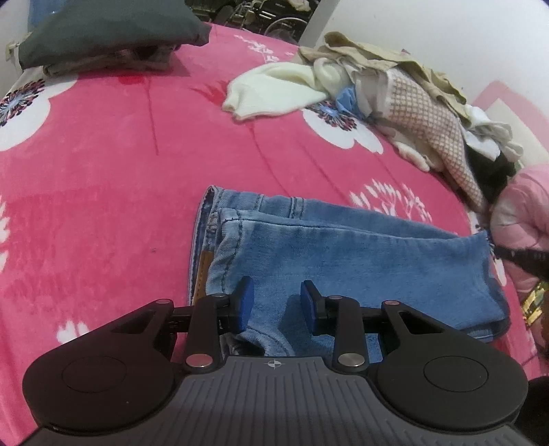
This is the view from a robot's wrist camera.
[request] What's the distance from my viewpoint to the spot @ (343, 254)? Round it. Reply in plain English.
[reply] Maybe 19 centimeters.
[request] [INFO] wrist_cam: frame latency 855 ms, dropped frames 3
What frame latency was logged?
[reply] 855 ms
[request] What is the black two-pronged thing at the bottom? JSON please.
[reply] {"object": "robot gripper"}
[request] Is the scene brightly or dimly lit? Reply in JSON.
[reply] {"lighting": "bright"}
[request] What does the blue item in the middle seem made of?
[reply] Denim-like fabric
